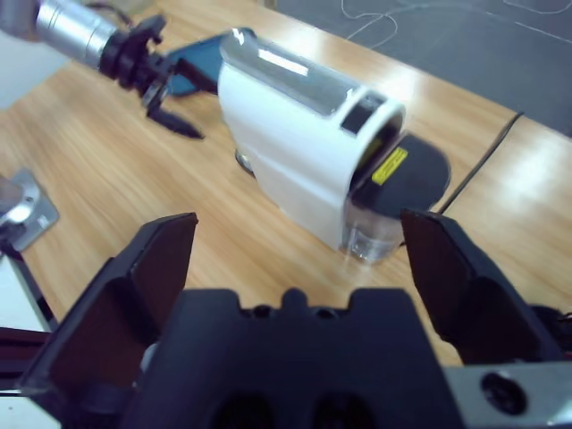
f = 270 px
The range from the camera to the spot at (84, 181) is 53.7 centimeters.
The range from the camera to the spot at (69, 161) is 56.7 centimeters.
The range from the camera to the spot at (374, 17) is 183.9 centimeters.
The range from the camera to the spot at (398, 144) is 28.0 centimeters.
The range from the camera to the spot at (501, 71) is 151.8 centimeters.
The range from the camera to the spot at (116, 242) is 47.0 centimeters.
